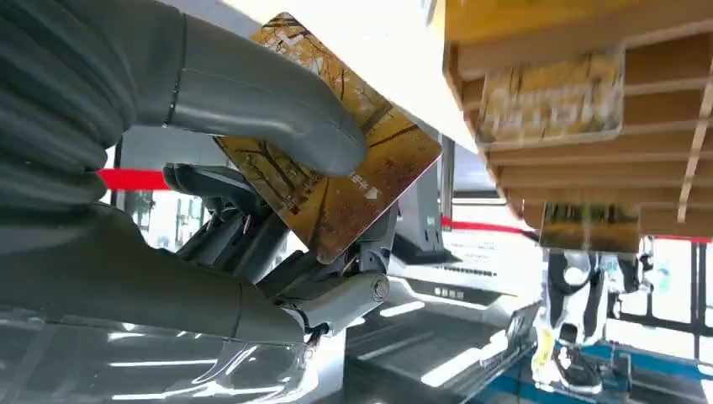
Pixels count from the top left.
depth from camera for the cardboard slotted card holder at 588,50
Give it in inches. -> 5.7 in.
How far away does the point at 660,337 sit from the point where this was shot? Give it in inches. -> 243.0 in.
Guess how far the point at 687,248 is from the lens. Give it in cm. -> 606.0 cm.
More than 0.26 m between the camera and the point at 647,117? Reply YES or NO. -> NO.
